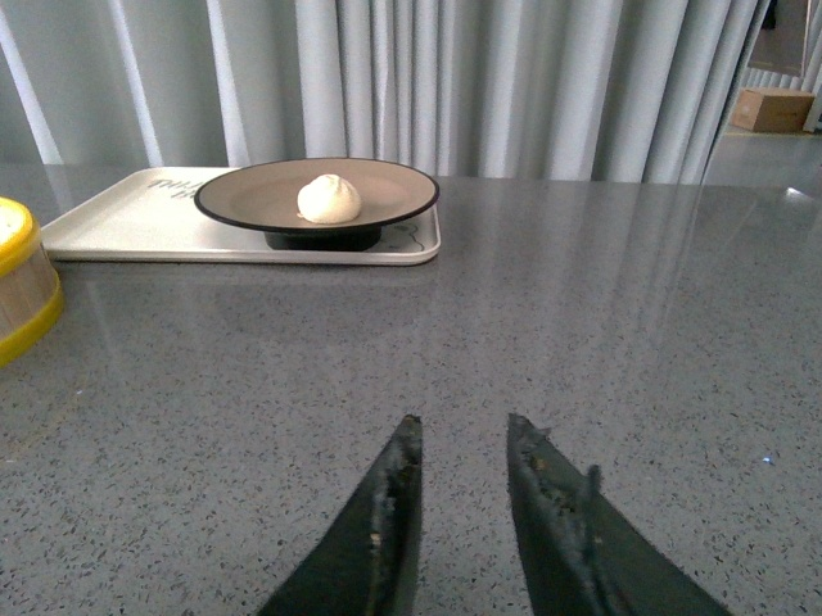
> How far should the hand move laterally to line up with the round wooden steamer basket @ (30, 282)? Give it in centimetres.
27.0 centimetres left
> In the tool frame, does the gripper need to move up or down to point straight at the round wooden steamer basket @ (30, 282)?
down
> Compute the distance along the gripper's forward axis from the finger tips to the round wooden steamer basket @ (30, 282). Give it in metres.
0.234 metres
